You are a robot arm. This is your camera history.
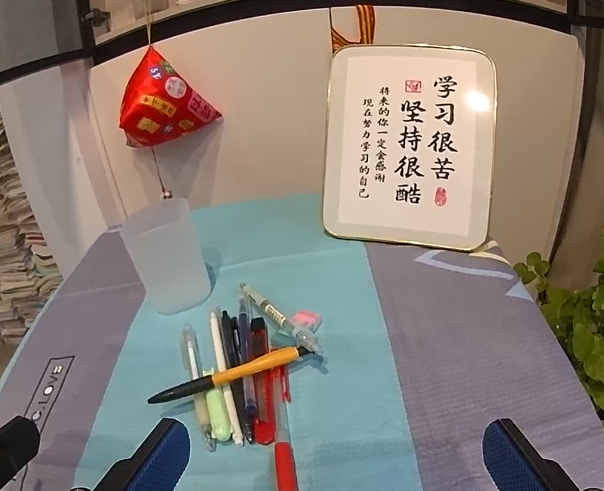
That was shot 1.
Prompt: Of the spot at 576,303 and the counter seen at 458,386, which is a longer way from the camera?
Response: the spot at 576,303

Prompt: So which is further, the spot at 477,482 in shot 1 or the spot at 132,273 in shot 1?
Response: the spot at 132,273 in shot 1

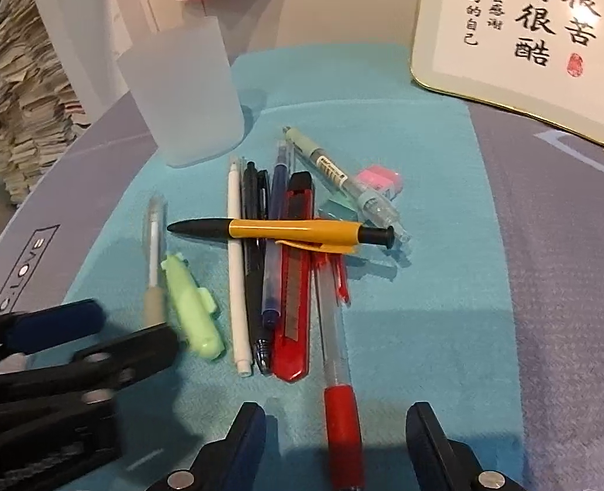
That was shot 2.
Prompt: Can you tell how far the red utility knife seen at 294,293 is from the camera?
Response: approximately 155 mm

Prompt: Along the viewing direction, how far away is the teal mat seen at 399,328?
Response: approximately 139 mm

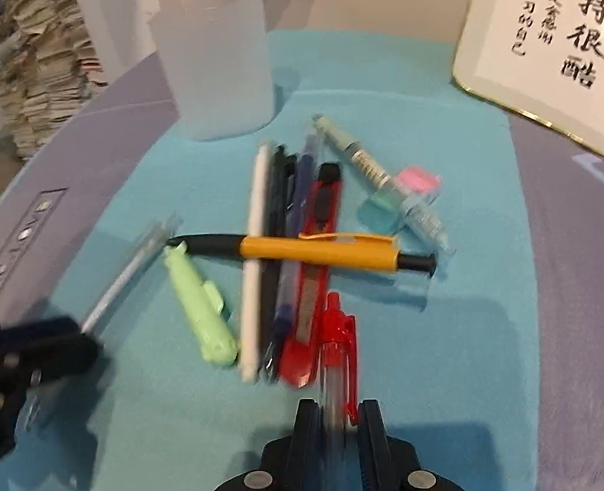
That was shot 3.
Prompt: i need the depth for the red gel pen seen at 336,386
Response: approximately 120 mm

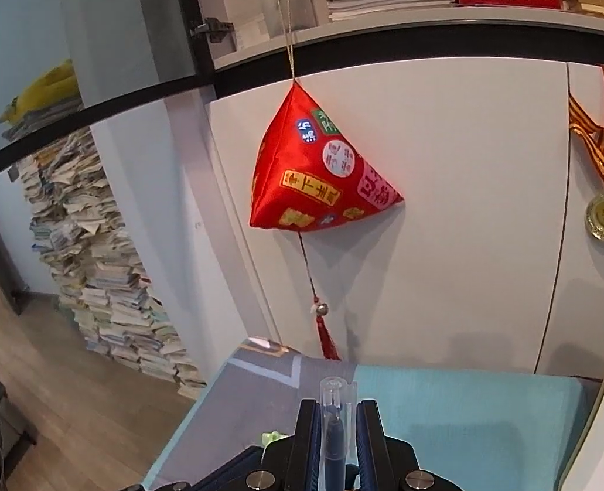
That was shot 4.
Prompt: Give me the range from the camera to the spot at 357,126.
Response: approximately 464 mm

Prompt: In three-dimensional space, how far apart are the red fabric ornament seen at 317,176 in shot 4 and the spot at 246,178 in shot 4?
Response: approximately 216 mm

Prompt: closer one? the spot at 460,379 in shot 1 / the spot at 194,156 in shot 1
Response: the spot at 460,379 in shot 1

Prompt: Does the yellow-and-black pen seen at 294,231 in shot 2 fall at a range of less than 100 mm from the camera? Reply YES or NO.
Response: NO

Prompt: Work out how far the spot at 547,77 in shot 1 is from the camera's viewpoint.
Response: approximately 570 mm

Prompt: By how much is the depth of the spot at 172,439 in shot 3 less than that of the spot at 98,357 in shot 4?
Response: 1325 mm

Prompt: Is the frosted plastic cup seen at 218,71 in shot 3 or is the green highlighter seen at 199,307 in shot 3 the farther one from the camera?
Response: the frosted plastic cup

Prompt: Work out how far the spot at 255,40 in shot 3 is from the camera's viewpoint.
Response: approximately 198 mm

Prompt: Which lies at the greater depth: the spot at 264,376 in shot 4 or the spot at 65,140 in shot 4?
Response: the spot at 65,140 in shot 4

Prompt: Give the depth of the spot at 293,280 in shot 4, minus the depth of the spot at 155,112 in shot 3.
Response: 361 mm

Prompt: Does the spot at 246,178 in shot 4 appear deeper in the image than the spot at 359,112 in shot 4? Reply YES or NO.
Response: YES

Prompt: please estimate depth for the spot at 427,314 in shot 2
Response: approximately 141 mm

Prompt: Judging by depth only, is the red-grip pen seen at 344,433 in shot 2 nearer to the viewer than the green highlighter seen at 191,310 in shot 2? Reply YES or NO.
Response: YES

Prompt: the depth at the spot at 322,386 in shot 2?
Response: approximately 129 mm

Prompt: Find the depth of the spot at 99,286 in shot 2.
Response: approximately 192 mm

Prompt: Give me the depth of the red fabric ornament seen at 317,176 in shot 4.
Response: approximately 401 mm

